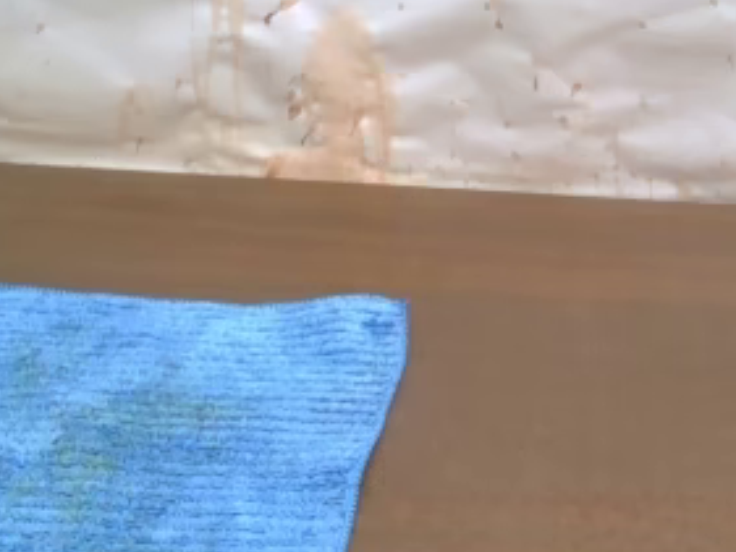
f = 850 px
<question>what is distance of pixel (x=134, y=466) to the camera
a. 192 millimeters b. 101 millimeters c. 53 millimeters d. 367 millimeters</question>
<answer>d.</answer>
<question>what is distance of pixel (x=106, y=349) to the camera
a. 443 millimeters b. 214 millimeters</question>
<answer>a.</answer>
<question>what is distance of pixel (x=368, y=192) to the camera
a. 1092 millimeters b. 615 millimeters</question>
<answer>b.</answer>
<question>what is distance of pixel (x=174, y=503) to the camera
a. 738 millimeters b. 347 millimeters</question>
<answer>b.</answer>
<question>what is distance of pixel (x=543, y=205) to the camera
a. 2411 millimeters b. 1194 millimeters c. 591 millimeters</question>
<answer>c.</answer>
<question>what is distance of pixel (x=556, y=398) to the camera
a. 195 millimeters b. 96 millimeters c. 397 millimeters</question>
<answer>c.</answer>
